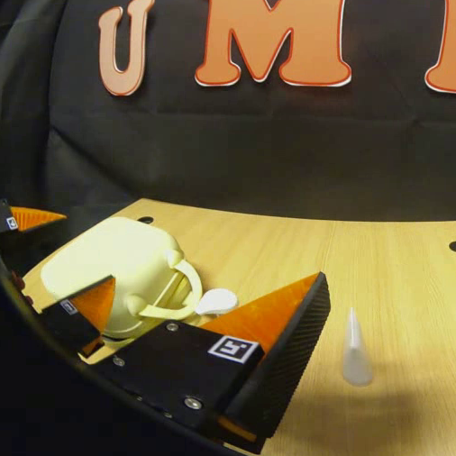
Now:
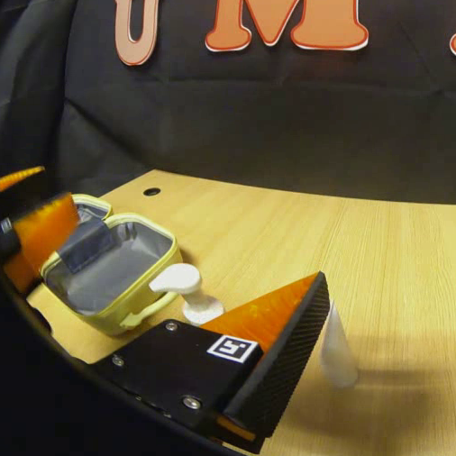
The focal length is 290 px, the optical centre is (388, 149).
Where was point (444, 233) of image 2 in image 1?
[427, 247]
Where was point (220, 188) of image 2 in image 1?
[212, 215]
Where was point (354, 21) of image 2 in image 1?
[338, 58]
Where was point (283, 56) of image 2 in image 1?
[271, 91]
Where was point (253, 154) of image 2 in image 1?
[244, 182]
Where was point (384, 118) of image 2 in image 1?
[366, 146]
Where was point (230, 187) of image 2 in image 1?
[221, 214]
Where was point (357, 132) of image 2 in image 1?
[342, 159]
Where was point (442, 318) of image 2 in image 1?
[431, 325]
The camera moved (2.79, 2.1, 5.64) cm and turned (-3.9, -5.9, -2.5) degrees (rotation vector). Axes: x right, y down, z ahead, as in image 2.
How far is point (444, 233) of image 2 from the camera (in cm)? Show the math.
In image 1: (427, 247)
Lens distortion: too large to triangulate
Depth ≈ 56.0 cm
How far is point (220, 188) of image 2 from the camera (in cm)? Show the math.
In image 1: (212, 215)
Lens distortion: too large to triangulate
Depth ≈ 66.4 cm
